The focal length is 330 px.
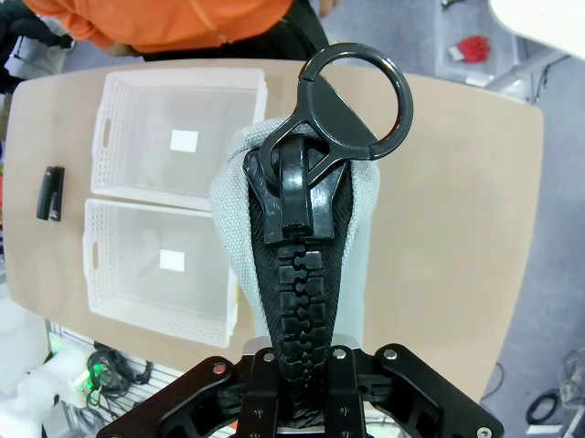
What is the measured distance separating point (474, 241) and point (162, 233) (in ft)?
1.764

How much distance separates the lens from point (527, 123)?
17.73 inches

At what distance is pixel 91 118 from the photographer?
1.853 feet

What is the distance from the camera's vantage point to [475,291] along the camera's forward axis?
1.631ft

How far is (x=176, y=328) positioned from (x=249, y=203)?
497 mm

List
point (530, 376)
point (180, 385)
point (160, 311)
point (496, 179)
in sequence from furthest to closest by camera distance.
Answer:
1. point (530, 376)
2. point (160, 311)
3. point (496, 179)
4. point (180, 385)

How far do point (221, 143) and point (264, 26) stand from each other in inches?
9.47

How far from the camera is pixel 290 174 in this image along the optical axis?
96 millimetres

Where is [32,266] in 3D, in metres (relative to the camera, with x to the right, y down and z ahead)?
(-0.649, 0.107, 0.638)

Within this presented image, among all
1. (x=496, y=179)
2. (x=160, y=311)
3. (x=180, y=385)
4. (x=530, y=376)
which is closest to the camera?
(x=180, y=385)

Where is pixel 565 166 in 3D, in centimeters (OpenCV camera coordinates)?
(130.6, -27.6, 119.7)

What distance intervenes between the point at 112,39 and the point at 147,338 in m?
0.584

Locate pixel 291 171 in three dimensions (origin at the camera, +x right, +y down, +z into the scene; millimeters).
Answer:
(-1, -15, 96)

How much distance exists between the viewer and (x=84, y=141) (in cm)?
57.3

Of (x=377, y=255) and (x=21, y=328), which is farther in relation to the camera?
(x=21, y=328)

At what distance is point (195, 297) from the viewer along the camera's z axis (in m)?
0.571

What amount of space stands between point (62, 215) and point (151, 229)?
0.249m

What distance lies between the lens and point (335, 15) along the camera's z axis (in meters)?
1.291

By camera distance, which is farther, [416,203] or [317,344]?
[416,203]

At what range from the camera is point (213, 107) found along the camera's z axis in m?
0.523

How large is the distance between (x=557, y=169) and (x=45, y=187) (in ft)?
6.199

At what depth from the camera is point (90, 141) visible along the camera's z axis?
57.1 centimetres

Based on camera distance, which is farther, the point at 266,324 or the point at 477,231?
the point at 477,231
